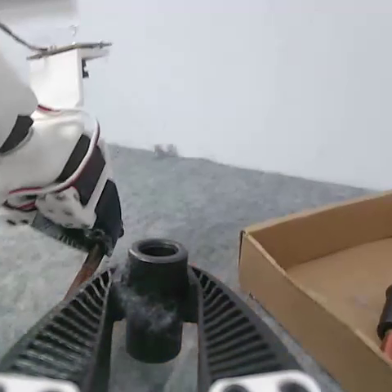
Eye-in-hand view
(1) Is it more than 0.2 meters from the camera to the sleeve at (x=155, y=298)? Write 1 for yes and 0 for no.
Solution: 0
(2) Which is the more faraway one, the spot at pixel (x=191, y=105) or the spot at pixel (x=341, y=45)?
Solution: The spot at pixel (x=191, y=105).
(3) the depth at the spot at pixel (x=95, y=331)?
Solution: Approx. 0.090 meters.
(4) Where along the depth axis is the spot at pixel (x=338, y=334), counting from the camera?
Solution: Approx. 0.173 meters.
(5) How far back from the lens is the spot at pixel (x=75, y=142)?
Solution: Approx. 0.174 meters.
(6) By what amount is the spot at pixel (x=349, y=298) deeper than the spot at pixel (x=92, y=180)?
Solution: Approx. 0.057 meters.
